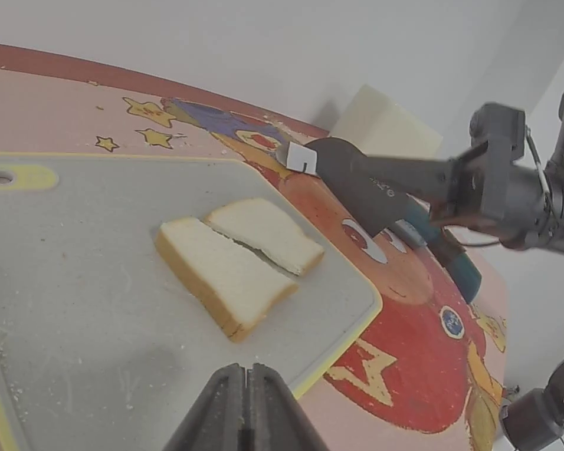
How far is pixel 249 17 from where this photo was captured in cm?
45.6

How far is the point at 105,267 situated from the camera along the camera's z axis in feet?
0.430

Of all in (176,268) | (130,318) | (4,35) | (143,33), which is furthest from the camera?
(143,33)

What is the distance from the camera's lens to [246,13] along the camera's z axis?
44.7 centimetres

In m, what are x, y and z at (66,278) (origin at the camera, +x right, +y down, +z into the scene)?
(-0.092, 0.024, 0.114)

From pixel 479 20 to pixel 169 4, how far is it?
1.148 meters

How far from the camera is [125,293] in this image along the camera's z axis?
0.128 m

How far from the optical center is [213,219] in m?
0.198

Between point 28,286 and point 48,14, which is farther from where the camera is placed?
point 48,14

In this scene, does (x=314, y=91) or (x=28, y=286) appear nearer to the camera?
(x=28, y=286)

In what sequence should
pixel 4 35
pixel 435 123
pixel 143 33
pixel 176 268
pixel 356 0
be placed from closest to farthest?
pixel 176 268 < pixel 4 35 < pixel 143 33 < pixel 356 0 < pixel 435 123

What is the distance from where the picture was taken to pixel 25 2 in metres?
0.237

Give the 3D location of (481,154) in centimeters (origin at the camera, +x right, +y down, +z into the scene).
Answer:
(12.7, -4.3, 17.9)

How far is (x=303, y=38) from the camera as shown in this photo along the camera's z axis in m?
0.557

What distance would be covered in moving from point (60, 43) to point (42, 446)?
44.3cm

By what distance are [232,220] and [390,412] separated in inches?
6.14

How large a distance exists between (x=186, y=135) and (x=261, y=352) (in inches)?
9.35

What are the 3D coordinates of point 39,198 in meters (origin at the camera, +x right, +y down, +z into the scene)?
(-0.128, -0.014, 0.134)

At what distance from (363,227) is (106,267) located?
0.296m

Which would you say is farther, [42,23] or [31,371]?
[42,23]

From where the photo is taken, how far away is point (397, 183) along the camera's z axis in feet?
0.699

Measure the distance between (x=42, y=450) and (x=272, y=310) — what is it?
129 mm

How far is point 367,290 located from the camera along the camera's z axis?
25.1 cm
